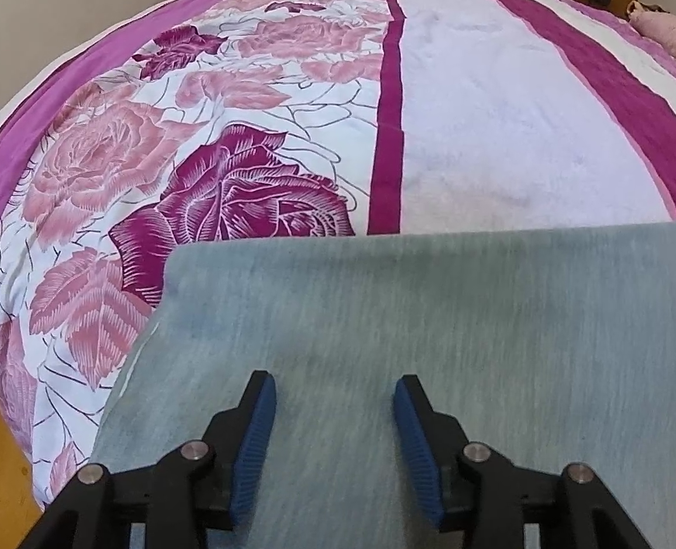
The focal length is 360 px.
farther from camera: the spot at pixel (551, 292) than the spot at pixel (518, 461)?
yes
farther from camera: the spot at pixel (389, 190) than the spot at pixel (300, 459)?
yes
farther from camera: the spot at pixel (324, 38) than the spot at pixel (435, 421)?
yes
